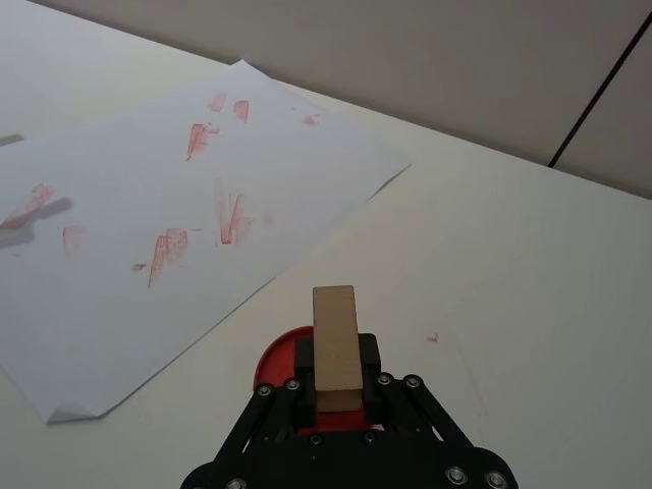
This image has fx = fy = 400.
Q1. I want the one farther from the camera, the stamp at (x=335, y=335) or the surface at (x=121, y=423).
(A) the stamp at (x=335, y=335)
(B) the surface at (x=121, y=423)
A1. B

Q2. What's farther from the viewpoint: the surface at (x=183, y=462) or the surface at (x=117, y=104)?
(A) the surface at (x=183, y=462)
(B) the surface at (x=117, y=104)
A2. B

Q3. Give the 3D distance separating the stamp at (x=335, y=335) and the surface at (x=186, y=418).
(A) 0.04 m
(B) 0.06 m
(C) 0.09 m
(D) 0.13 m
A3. C

